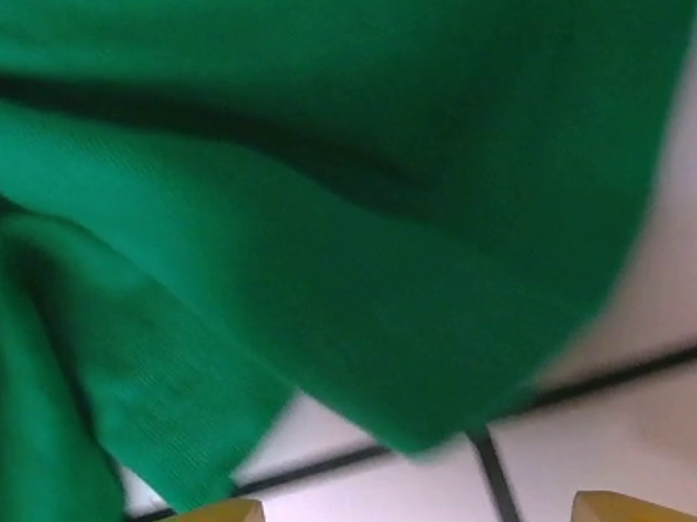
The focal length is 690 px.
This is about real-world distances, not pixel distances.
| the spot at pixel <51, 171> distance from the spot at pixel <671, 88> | 97 mm |
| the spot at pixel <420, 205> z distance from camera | 108 mm |
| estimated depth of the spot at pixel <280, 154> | 113 mm |
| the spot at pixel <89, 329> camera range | 136 mm |
